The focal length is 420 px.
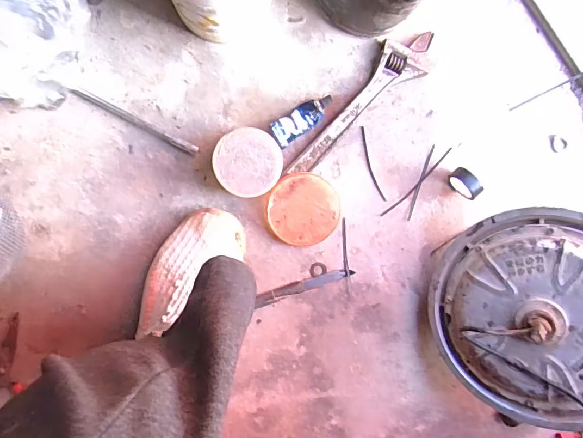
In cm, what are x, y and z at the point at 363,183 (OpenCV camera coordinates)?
(10.1, -5.0, 58.1)

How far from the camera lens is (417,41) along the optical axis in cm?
54.5

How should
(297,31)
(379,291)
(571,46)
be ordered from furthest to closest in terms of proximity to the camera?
1. (571,46)
2. (379,291)
3. (297,31)

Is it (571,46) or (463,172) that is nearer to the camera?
(463,172)

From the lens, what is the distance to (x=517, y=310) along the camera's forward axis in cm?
50.1

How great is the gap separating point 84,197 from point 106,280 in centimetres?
11.5

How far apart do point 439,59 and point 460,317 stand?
0.342 metres

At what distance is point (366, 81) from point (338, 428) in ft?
1.647

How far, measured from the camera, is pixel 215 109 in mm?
549

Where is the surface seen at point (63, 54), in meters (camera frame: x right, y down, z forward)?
(-0.268, -0.193, 0.490)

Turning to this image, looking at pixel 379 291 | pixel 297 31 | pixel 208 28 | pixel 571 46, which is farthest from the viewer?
pixel 571 46

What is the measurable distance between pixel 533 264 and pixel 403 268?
0.549 feet

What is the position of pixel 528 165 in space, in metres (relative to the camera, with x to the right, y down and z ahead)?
(0.347, -0.078, 0.607)

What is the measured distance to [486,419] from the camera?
648mm

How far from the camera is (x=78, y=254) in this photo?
557 mm

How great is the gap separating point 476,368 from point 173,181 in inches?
18.37

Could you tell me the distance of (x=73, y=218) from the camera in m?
0.548

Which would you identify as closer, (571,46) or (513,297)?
(513,297)

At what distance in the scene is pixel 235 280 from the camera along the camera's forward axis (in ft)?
1.173

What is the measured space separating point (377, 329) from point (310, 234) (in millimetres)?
177

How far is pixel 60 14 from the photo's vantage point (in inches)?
16.82

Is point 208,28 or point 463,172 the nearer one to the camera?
point 208,28

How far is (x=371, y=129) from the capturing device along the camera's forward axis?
0.568 meters
